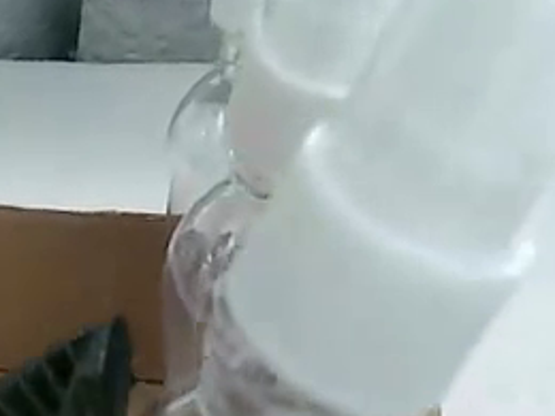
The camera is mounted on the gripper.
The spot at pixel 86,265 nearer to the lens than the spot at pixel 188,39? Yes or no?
yes
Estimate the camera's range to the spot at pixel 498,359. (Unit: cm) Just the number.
29.6
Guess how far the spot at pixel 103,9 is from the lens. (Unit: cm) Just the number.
44.4
